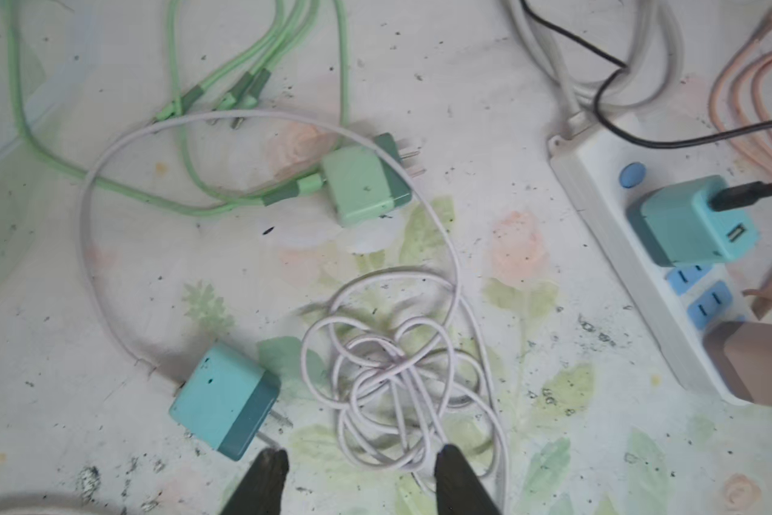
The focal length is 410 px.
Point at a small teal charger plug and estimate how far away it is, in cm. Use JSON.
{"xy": [224, 403], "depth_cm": 21.4}
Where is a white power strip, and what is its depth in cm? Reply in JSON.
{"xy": [684, 300], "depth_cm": 25.6}
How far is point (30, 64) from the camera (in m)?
0.24
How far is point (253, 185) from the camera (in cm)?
25.2
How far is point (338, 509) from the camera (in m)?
0.24
